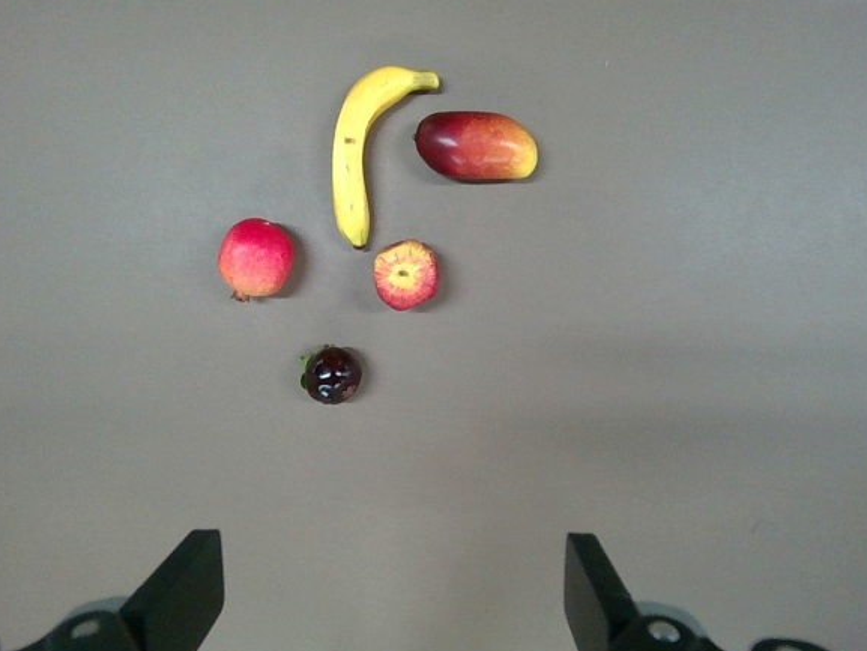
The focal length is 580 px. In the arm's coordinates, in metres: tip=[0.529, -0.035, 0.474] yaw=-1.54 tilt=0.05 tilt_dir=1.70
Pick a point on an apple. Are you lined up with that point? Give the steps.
Apple: at (406, 265)
Spot straight below the gripper: (444, 359)
Error right in the image ≈ -0.033 m
Error up in the image ≈ 0.100 m
Image right, in the arm's axes = (cos(yaw), sin(yaw)) = (cos(-1.54), sin(-1.54)) = (0.031, -1.000)
Image up, in the arm's axes = (-sin(yaw), cos(yaw)) = (1.000, 0.031)
Move = error right × image right + error up × image up = -0.033 × (0.031, -1.000) + 0.100 × (1.000, 0.031) = (0.099, 0.036) m
Target = tip + move = (0.529, -0.035) + (0.099, 0.036) = (0.628, 0.001) m
Distance to move = √(0.099² + 0.036²) = 0.105 m
Lined up (within 0.02 m)? 0.105 ≥ 0.02, so no
